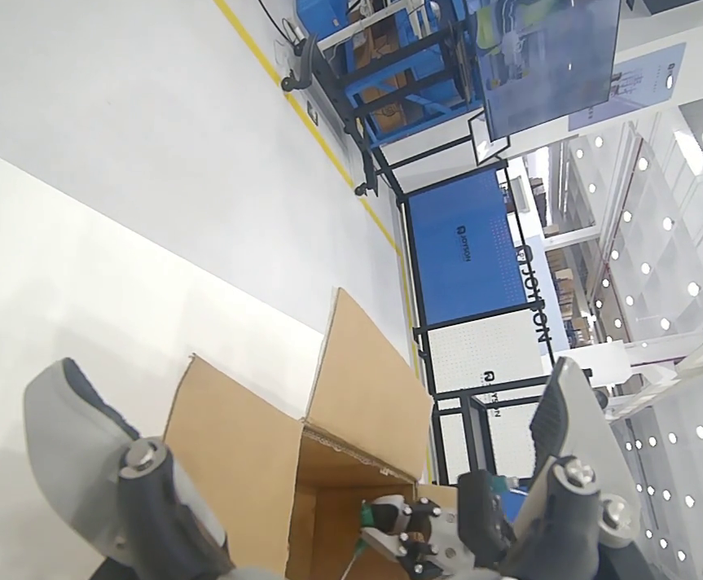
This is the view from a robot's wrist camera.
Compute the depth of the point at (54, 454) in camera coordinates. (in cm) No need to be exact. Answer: 8 cm
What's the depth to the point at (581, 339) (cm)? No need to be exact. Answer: 513 cm
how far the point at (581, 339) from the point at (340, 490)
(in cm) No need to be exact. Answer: 558 cm
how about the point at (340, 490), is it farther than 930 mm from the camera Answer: no
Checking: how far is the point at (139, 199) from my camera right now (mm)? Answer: 1221 mm
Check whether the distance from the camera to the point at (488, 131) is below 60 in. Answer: no
